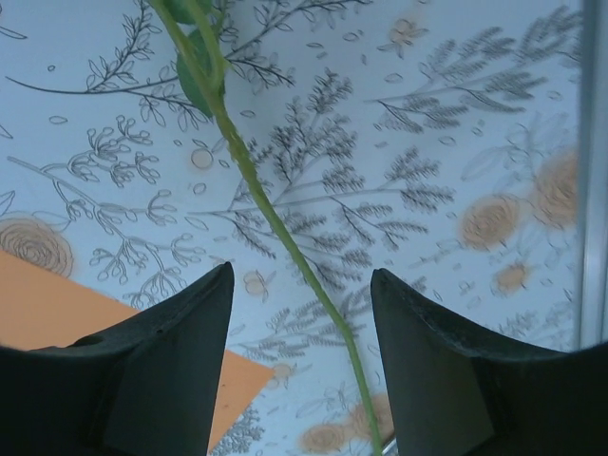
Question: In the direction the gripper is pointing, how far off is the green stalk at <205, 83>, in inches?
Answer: 1.8

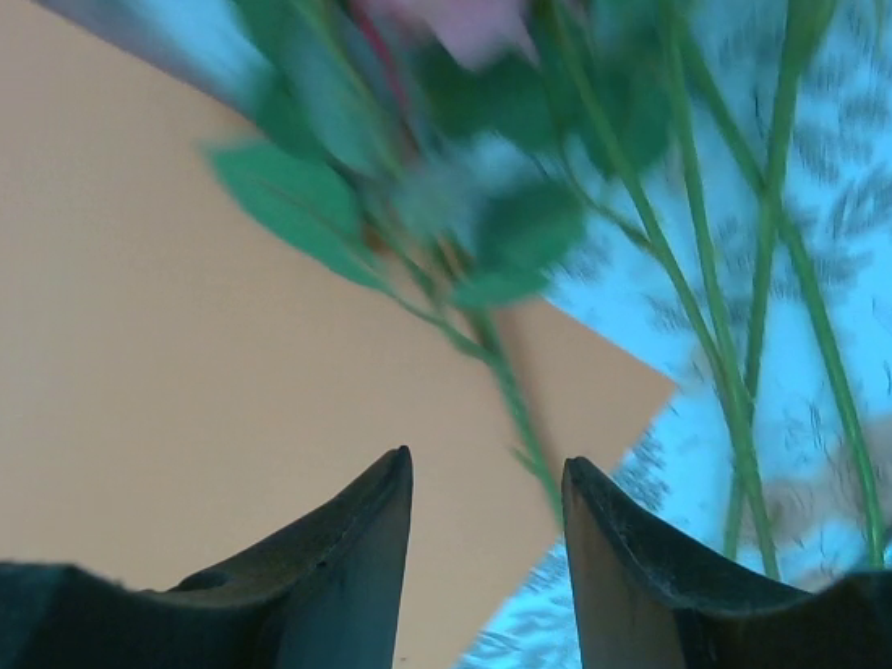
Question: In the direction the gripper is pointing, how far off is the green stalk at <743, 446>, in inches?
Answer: 1.9

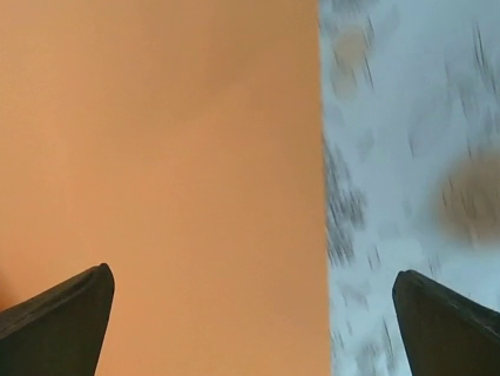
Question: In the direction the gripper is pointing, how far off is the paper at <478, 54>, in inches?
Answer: 1.9

